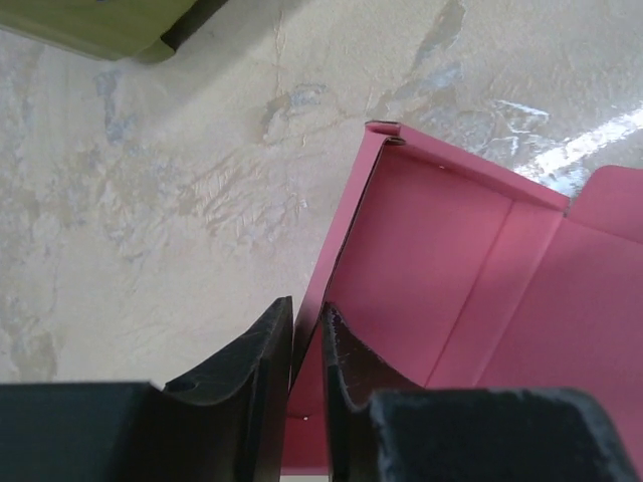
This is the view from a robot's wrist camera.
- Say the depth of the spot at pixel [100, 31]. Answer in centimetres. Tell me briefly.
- From the lens, the spot at pixel [100, 31] is about 20.9 cm away.
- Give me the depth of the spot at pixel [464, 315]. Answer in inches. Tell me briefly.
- Seen from the camera, the spot at pixel [464, 315] lies at a depth of 6.8 in.
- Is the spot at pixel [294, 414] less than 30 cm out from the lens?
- yes
